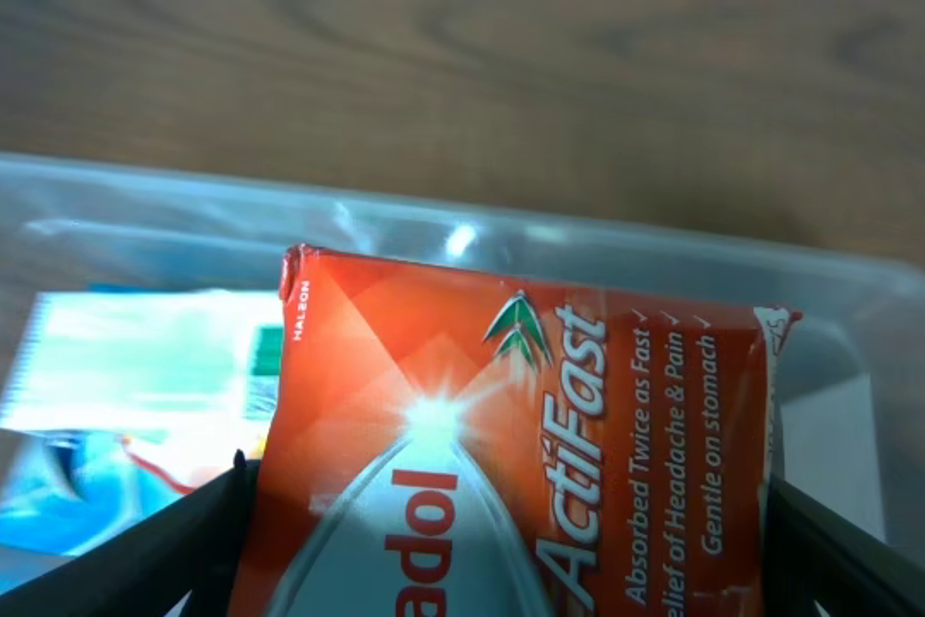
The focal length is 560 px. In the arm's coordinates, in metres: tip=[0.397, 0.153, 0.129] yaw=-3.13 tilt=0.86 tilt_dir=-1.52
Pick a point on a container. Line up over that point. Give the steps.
Container: pixel (71, 225)
Where the gripper would land: (500, 510)
Error right in the picture ≈ -0.157 m
Error up in the picture ≈ 0.099 m
Picture right, in the arm's axes = (cos(yaw), sin(yaw)) = (cos(-3.13), sin(-3.13)) = (-1.000, -0.012)
Picture up, in the arm's axes = (-sin(yaw), cos(yaw)) = (0.012, -1.000)
Move = error right × picture right + error up × picture up = -0.157 × (-1.000, -0.012) + 0.099 × (0.012, -1.000) = (0.158, -0.097) m
Target = tip + move = (0.397, 0.153) + (0.158, -0.097) = (0.555, 0.056) m
Distance to move = √(0.158² + (-0.097)²) = 0.185 m
Lined up before moving (within 0.02 m)? 0.185 ≥ 0.02, so no
